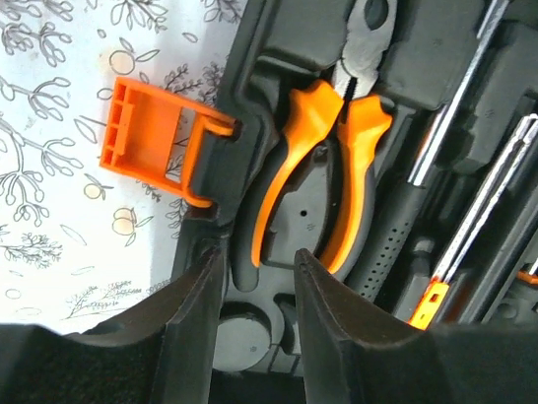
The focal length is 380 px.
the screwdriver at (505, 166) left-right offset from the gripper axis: 4.3 inches to the right
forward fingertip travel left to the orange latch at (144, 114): 1.7 inches
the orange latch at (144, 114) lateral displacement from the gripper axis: 1.7 inches to the left
